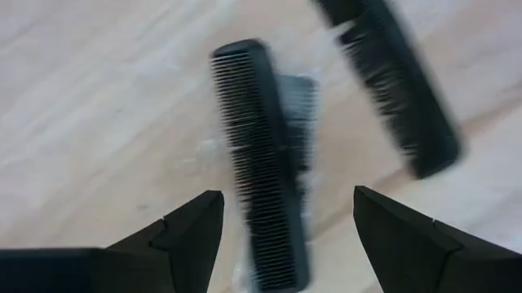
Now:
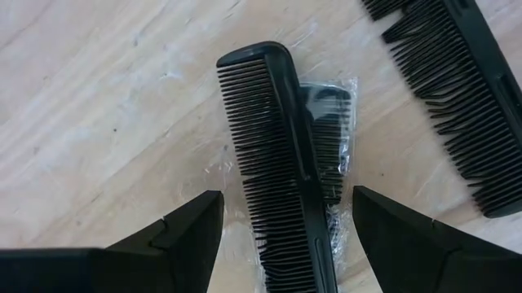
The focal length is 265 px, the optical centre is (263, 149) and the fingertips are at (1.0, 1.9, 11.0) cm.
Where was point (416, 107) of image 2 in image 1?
[363, 93]
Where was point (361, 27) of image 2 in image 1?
[323, 31]
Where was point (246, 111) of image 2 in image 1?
[233, 94]
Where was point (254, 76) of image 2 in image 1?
[241, 66]
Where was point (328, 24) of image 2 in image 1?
[298, 28]
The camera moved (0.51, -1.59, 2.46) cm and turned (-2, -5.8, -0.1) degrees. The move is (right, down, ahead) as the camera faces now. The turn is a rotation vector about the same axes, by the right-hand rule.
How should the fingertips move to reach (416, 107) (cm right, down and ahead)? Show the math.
Match in image 1: (363, 93)
Lens distortion: small
Without the rotation = (363, 93) rotated by (2, 5.8, 0.1) degrees = (396, 81)
Parallax in y = 81 - 107 = -26 px
Pixels from centre = 81 - 149 = -68 px
Depth = (focal length * move down - pixels from centre * move ahead) / parallax = (265 * (-1.59) - (-68) * 2.46) / (-26) = (-421.35 - (-167.28)) / (-26) = -254.07 / (-26) = 9.8 cm
Right of the camera = (x - centre x) * depth / focal length = (416 - 263) * 9.8 / 265 = 5.7 cm
Down from the camera = (y - centre y) * depth / focal length = (107 - 149) * 9.8 / 265 = -1.6 cm
From the fingertips = (right, down, depth) - fingertips = (5.7, -1.6, 9.8) - (1.0, 1.9, 11.0) = (4.7, -3.5, -1.2) cm
Would closing now pinch that exact spot? no
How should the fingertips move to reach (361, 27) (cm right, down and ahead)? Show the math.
Match in image 1: (323, 31)
Lens distortion: small
Without the rotation = (323, 31) rotated by (2, 5.8, 0.1) degrees = (353, 16)
Parallax in y = 16 - 27 = -11 px
Pixels from centre = 16 - 149 = -133 px
Depth = (focal length * move down - pixels from centre * move ahead) / parallax = (265 * (-1.59) - (-133) * 2.46) / (-11) = (-421.35 - (-327.18)) / (-11) = -94.17 / (-11) = 8.6 cm
Right of the camera = (x - centre x) * depth / focal length = (361 - 263) * 8.6 / 265 = 3.2 cm
Down from the camera = (y - centre y) * depth / focal length = (27 - 149) * 8.6 / 265 = -4.0 cm
From the fingertips = (right, down, depth) - fingertips = (3.2, -4.0, 8.6) - (1.0, 1.9, 11.0) = (2.2, -5.9, -2.4) cm
Would closing now pinch that exact spot? no
